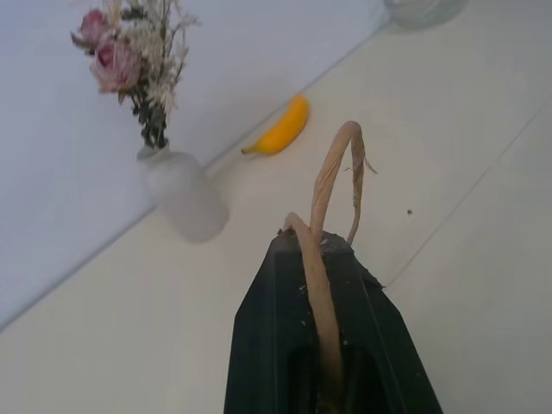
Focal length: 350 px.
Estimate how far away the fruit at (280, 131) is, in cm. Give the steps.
Actual size ≈ 4.1 cm
Edge pixels: (274, 125), (291, 142)
Size in pixels = √((291 - 274)² + (142 - 125)²) = 24 px
Depth = focal length × actual size / size in pixels = 350 × 4.1 / 24 = 59.8 cm
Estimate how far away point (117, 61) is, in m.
0.313
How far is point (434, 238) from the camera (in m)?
0.343
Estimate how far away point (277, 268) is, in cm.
7.1
